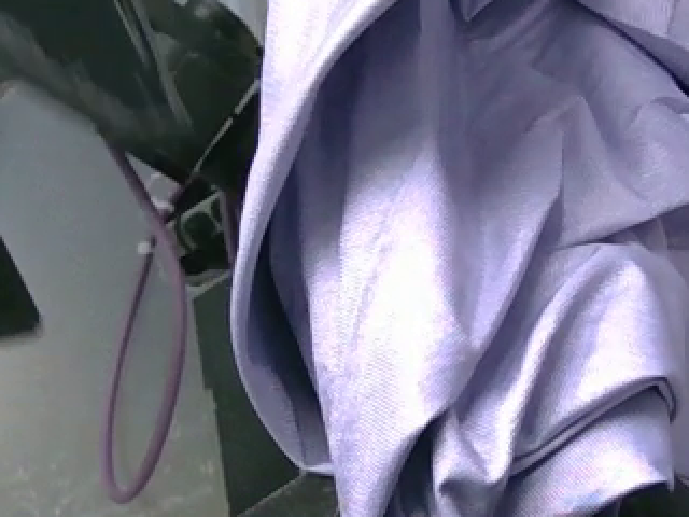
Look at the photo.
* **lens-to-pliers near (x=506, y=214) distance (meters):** Not in this picture
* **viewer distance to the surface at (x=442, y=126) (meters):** 0.10
